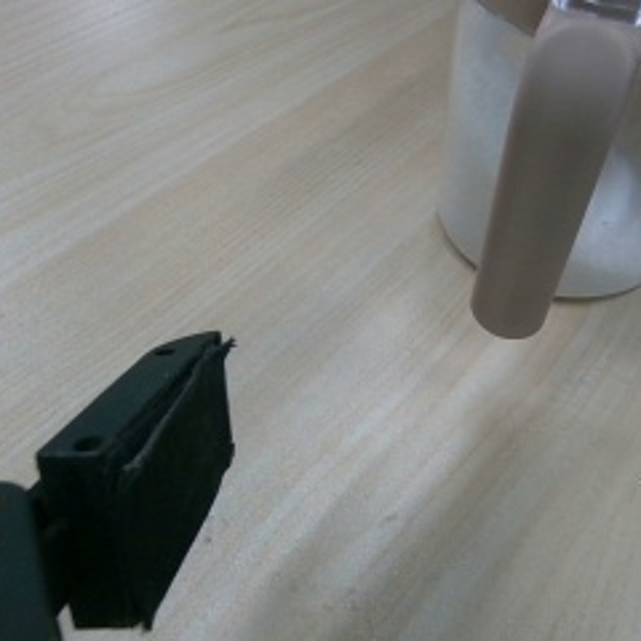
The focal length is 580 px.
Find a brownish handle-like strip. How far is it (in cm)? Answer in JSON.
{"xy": [586, 49], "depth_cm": 9.4}
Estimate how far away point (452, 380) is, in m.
0.160
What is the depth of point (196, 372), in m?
0.083
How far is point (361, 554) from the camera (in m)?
0.131
